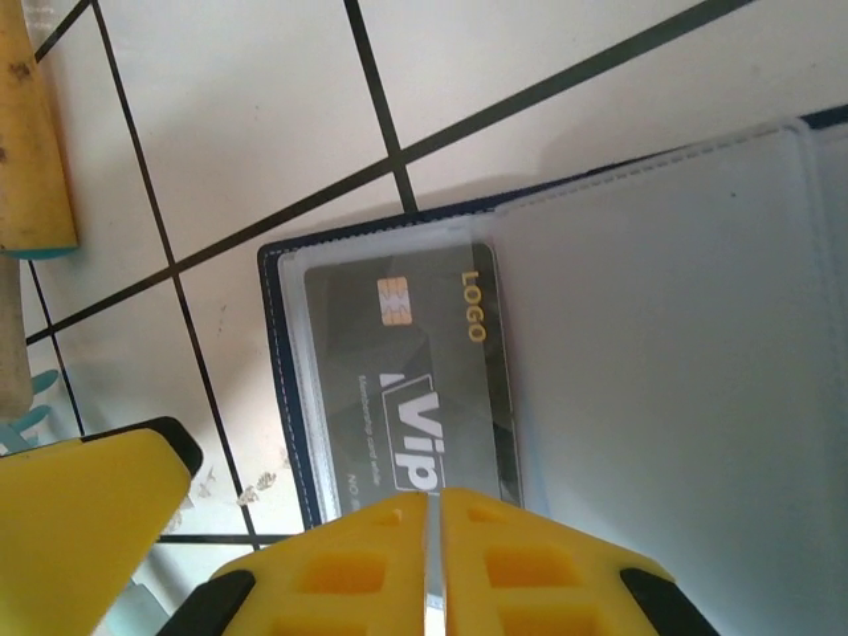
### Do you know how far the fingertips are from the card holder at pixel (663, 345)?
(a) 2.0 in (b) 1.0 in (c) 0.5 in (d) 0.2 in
a

